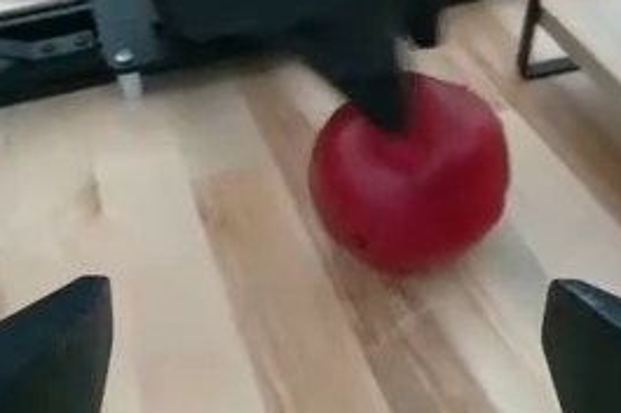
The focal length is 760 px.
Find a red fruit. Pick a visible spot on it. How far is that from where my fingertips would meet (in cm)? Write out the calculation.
Where the fingertips would meet: pixel (334, 311), depth ≈ 10.9 cm
Red fruit: pixel (411, 174), depth ≈ 28.4 cm
Forward = object depth - fingertip depth = 28.4 - 10.9 = 17.5 cm
Right of the fingertips ≈ 4.5 cm
Down from the fingertips ≈ -2.1 cm
Total distance = √(forward² + right² + down²) = √(17.5² + 4.5² + (-2.1)²) = 18.2 cm
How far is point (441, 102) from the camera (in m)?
0.294
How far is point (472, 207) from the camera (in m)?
0.295
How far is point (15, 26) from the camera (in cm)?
45.7
